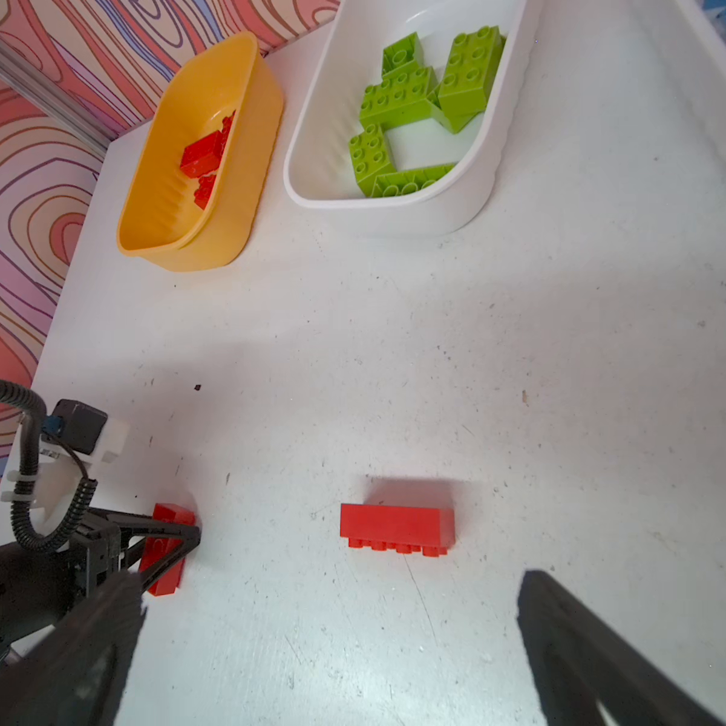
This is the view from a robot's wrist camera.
> Ranking the objects by how close they appear to the image's bottom edge, closest first, does the red lego at x=410, y=530 rank above the lime green lego at x=475, y=54?
yes
> To centre the lime green lego at x=475, y=54, which direction would be productive to pan, left or right?
right
